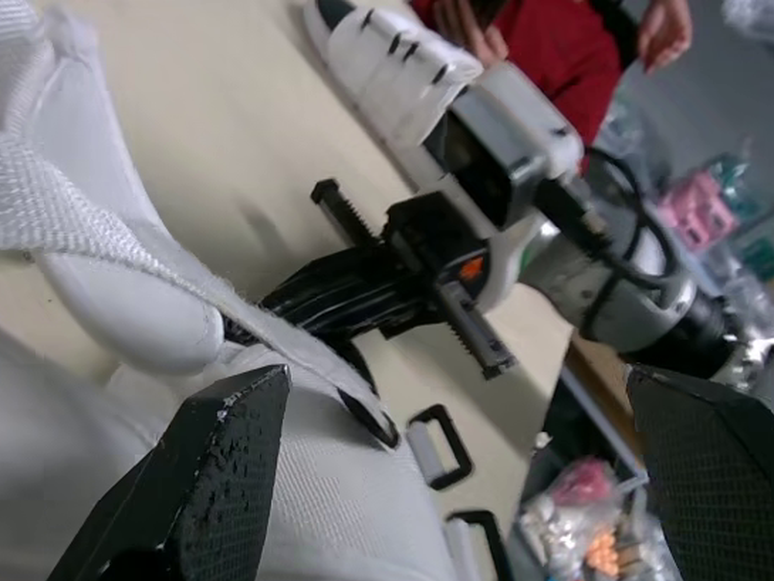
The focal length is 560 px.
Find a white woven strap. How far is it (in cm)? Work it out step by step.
Location: (402, 74)
Edges: (360, 107), (425, 30)
Span in the image = √((425 − 360)² + (107 − 30)²) = 101 px
True span ≈ 7.1 cm
Depth = focal length × true span / span in the image = 560 × 7.1 / 101 = 39.4 cm
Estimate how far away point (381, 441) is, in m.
0.149
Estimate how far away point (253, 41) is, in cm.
35.6
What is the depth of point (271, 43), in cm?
37.2
